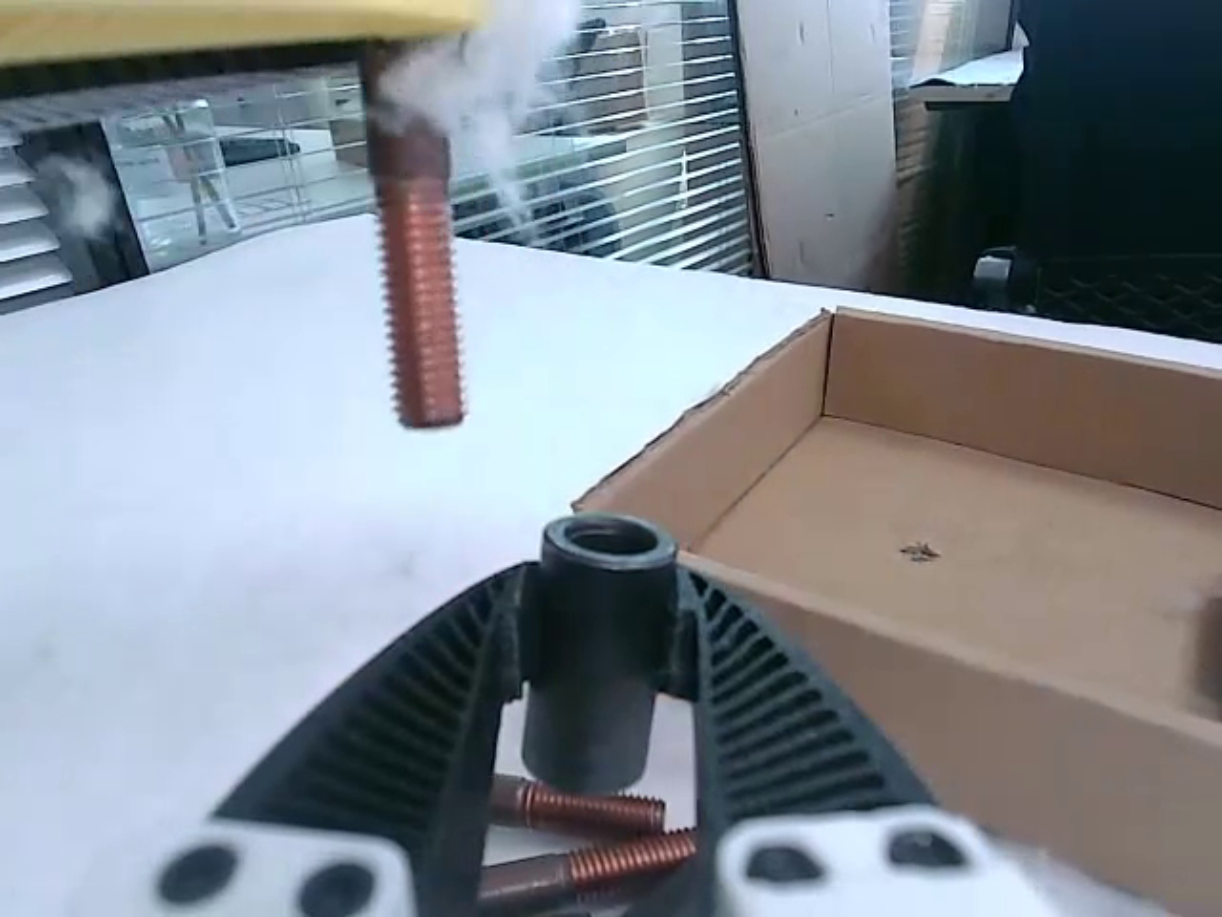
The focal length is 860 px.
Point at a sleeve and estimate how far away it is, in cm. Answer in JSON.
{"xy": [608, 652], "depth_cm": 11.9}
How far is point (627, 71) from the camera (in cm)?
106.3
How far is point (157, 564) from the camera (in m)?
0.292
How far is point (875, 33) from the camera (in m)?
1.288
